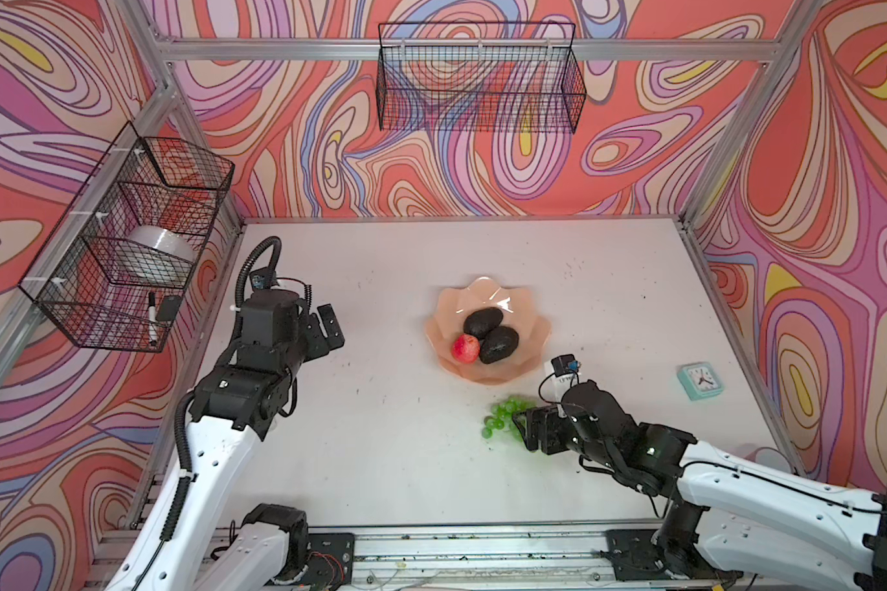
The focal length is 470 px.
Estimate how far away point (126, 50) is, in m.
0.85
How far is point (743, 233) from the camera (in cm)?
107.1
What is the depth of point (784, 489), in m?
0.50
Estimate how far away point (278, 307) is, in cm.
55.4
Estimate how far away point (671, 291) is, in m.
1.10
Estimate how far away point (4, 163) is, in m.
0.61
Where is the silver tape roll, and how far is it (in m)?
(166, 239), 0.749 m
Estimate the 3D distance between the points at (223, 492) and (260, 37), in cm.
81.1
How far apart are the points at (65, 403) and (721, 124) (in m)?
1.36
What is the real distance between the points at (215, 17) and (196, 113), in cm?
22.5
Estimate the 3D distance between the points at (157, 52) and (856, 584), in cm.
126.7
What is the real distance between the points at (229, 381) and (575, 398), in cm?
43.9
